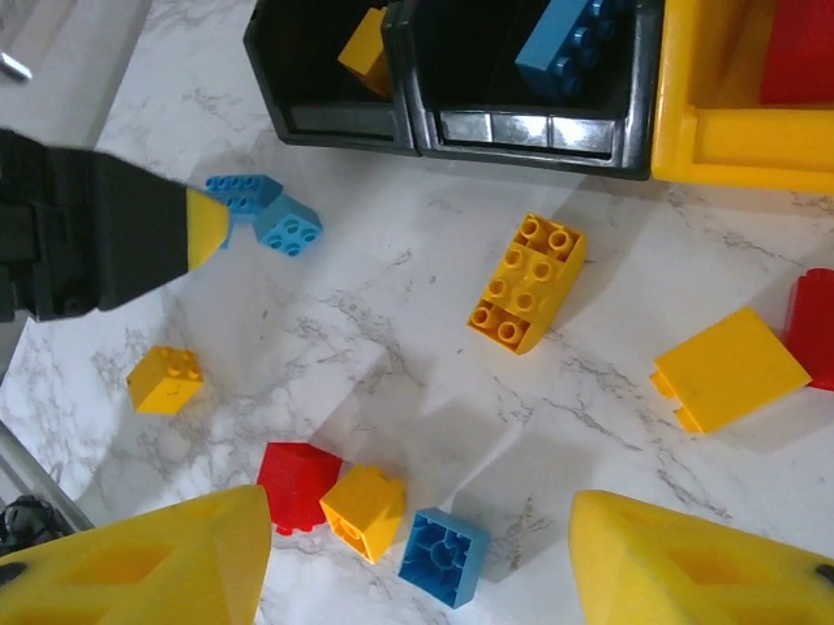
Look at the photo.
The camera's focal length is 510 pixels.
Suppose you drive the end effector forward by 0.097 meters. Would you still come up short of the red brick at <300, 485>? True or false?
Answer:
true
Say whether the arm needs to shift left or right to align with the red brick at <300, 485>.
Answer:
left
